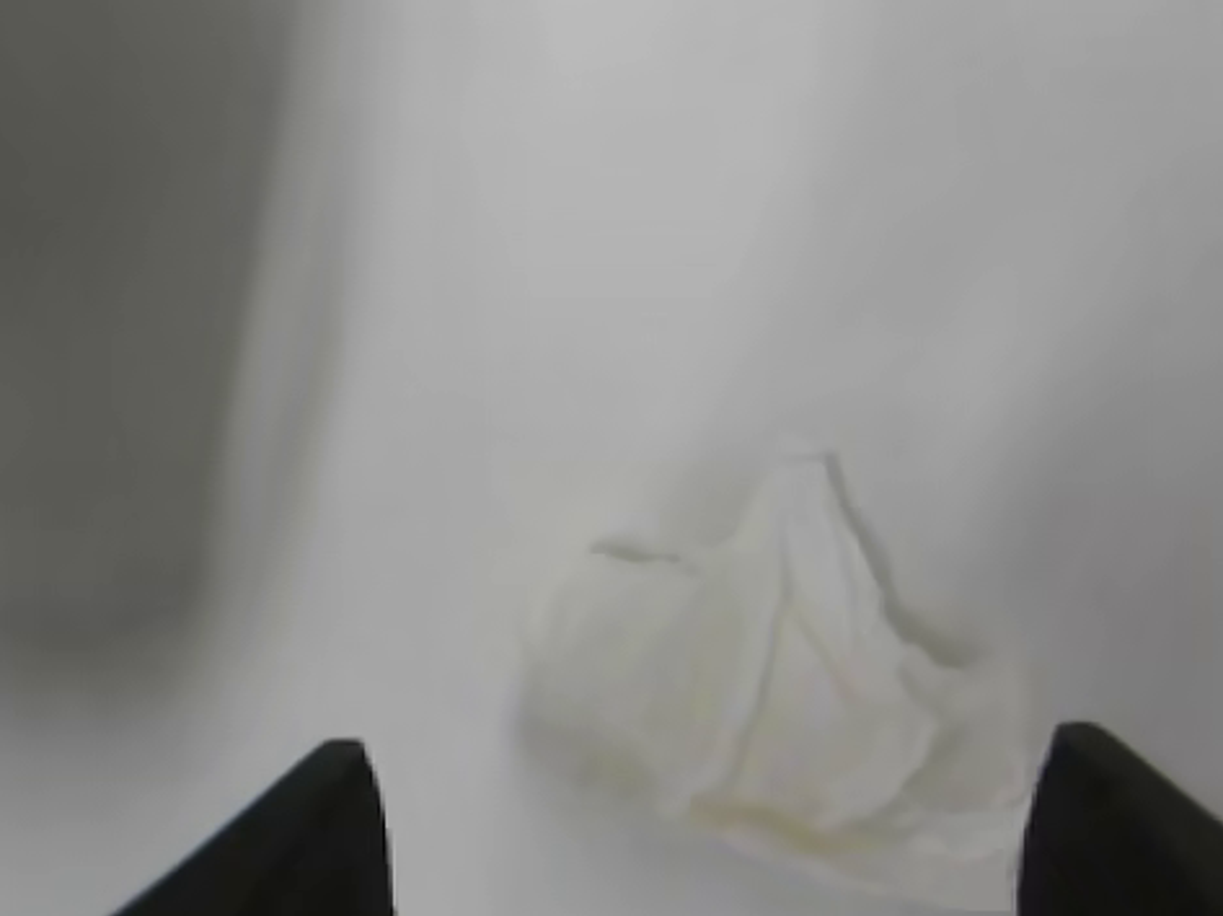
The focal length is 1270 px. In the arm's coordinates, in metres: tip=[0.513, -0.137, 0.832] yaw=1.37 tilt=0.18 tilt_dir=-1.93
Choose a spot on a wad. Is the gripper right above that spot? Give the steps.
Wad: at (784, 687)
Going straight down, the gripper lands at: (764, 635)
Error right in the picture ~ 0.004 m
Error up in the picture ~ -0.007 m
Picture right, in the arm's axes = (cos(yaw), sin(yaw)) = (cos(1.37), sin(1.37)) = (0.199, 0.980)
Picture up, in the arm's axes = (-sin(yaw), cos(yaw)) = (-0.980, 0.199)
Move = error right * picture right + error up * picture up = 0.004 * (0.199, 0.980) + (-0.007) * (-0.980, 0.199) = (0.008, 0.003) m
Goal = tip + move = (0.513, -0.137) + (0.008, 0.003) = (0.521, -0.134) m
Length of the move = sqrt(0.008**2 + 0.003**2) = 0.009 m
Lined up (within 0.02 m)? 0.009 < 0.02, so yes
